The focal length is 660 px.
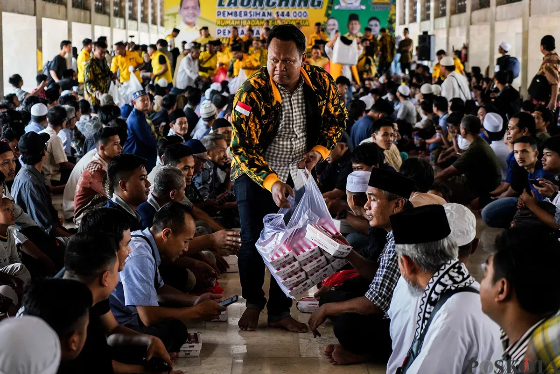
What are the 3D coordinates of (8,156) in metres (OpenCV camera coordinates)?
(-1.91, -0.21, 4.66)

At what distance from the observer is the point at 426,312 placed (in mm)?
2133

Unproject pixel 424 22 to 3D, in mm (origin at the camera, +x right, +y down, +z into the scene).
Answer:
(5499, -6263, 25219)

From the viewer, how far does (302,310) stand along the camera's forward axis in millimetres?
4117

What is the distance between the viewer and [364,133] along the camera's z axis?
7.44m

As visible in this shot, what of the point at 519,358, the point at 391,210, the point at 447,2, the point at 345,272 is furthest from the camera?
the point at 447,2

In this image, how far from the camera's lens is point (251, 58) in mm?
14695

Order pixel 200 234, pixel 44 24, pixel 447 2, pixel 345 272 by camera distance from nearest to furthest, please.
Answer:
pixel 345 272, pixel 200 234, pixel 44 24, pixel 447 2

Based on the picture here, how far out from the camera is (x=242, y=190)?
3611mm

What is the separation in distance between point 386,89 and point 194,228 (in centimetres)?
1150

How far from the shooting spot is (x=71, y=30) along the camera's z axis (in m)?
19.0

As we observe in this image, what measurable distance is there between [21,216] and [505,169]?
5106 millimetres

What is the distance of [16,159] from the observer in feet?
19.3

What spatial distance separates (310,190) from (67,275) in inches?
57.1

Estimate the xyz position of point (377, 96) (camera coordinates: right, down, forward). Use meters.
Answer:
(1.69, -1.56, 11.44)

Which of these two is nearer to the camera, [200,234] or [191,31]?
[200,234]

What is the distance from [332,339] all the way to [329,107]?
50.3 inches

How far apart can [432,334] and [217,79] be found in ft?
43.9

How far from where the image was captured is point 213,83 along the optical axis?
12.1m

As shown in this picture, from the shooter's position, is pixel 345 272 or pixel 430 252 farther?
pixel 345 272

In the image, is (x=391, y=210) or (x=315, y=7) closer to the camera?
(x=391, y=210)

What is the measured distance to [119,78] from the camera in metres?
14.9

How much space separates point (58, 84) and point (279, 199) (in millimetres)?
8757
